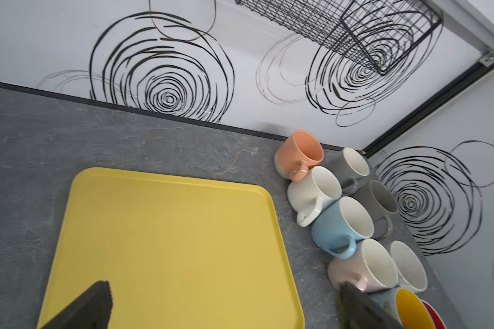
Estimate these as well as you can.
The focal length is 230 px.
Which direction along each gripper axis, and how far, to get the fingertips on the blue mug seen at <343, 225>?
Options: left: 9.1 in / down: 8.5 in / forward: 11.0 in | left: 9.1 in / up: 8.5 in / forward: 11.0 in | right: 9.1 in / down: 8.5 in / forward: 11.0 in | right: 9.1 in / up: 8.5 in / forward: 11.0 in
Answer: right: 9.1 in / down: 8.5 in / forward: 11.0 in
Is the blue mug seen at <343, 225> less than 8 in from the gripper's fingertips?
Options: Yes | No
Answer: No
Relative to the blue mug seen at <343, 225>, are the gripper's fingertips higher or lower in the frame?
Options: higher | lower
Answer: lower
